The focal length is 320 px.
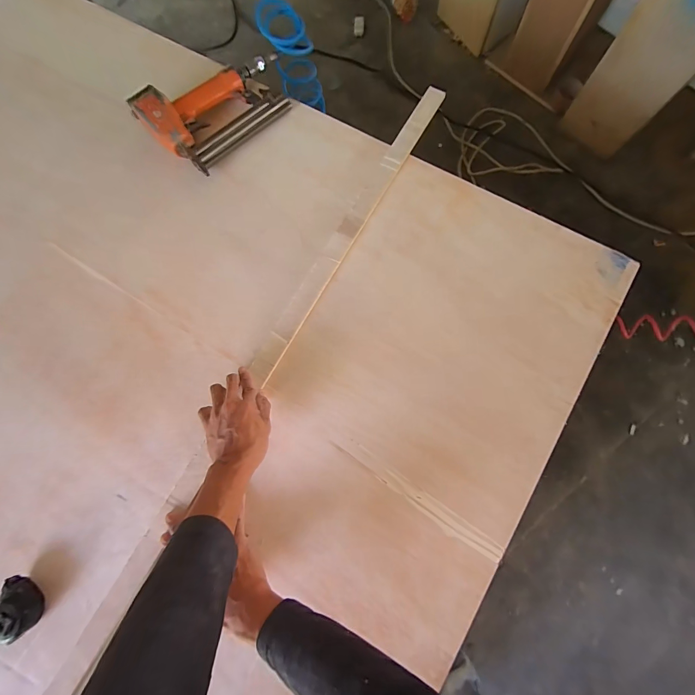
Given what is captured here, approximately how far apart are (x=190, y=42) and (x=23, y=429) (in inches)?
56.15

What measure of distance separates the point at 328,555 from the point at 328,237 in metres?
0.500

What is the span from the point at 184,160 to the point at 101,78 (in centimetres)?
24.7

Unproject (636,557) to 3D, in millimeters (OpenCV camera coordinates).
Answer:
(775, 562, 846)

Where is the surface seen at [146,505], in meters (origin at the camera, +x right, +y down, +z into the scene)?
(-0.309, 0.243, 0.486)

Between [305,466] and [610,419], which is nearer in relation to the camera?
[305,466]

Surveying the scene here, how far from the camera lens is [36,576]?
479 mm

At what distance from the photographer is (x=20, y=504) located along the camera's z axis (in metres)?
0.514

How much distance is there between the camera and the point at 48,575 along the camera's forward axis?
1.598 feet

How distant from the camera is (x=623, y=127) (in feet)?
3.118

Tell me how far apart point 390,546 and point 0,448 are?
65.8cm

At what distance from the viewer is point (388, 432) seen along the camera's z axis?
0.494m

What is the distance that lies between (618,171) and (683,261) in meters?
0.352

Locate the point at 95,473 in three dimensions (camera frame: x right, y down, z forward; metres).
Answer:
(-0.403, 0.201, 0.505)

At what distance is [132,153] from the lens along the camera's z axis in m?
0.564

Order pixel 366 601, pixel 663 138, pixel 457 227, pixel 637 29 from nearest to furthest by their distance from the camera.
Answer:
pixel 366 601 < pixel 457 227 < pixel 637 29 < pixel 663 138

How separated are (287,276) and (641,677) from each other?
1.342m

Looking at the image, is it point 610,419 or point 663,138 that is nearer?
point 610,419

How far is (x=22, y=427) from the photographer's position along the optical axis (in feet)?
1.733

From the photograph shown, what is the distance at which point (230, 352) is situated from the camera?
0.531 m

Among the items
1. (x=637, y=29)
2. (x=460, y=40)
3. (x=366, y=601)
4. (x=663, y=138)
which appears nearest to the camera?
(x=366, y=601)

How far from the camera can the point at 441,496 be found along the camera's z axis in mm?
472
